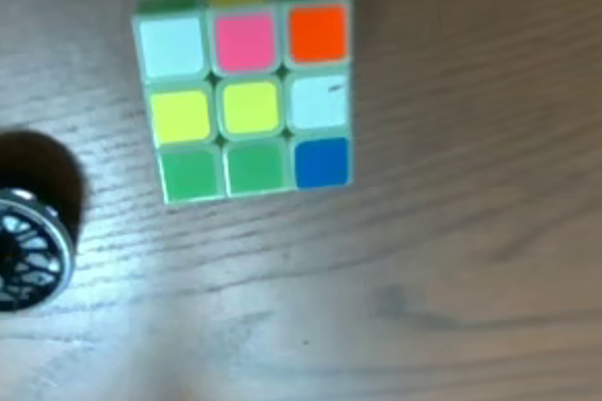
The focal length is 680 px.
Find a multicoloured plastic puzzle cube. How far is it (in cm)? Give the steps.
Pixel: (241, 23)
Edge pixels: (145, 87), (350, 68)
Apparent size = sqrt((350 - 145)**2 + (87 - 68)**2) = 206 px
True size ~ 5.4 cm
Depth = focal length * true size / apparent size = 680 * 5.4 / 206 = 17.8 cm
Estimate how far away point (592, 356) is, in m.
0.33
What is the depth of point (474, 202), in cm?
27.4
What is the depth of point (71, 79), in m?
0.23
